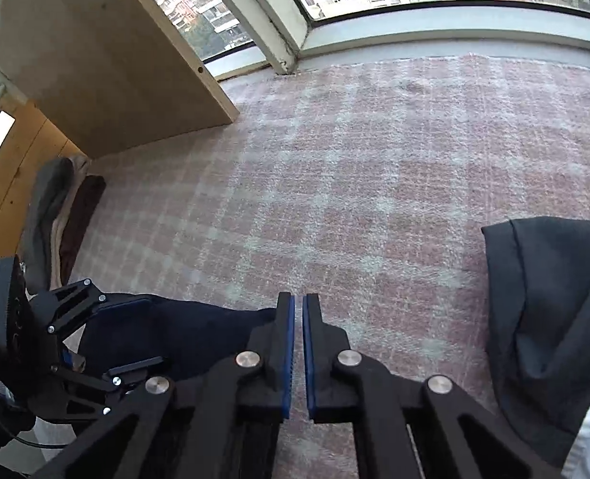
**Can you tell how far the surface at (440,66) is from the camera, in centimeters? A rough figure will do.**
20 cm

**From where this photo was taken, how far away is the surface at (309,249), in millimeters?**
193 mm

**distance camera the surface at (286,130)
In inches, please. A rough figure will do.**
10 in

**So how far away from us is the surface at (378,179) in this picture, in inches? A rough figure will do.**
7 in

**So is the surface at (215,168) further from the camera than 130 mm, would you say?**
yes

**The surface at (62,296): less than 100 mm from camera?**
no

